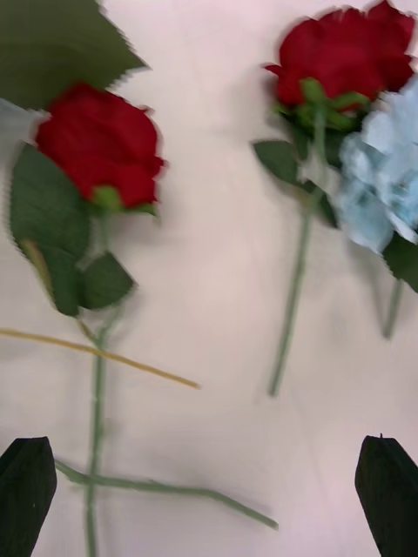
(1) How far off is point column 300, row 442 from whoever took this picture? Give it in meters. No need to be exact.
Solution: 0.29
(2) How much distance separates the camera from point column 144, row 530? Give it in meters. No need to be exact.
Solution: 0.24
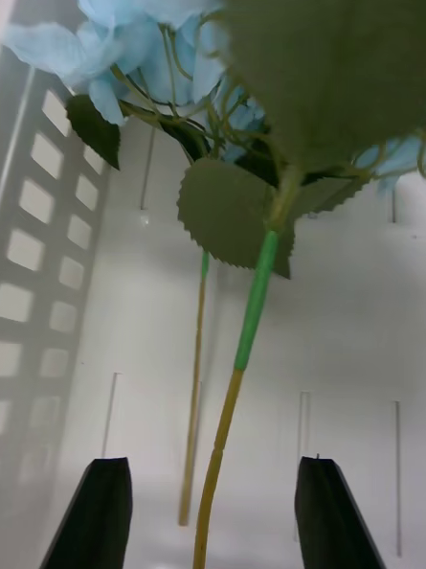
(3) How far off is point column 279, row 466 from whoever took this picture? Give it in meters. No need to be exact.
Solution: 0.20
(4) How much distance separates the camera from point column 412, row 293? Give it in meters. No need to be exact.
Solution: 0.21
